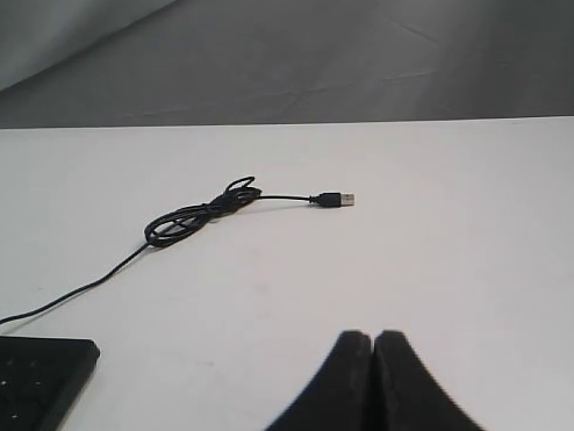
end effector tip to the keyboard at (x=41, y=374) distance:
11 in.
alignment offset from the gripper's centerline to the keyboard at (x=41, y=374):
Left 7 in, down 4 in.
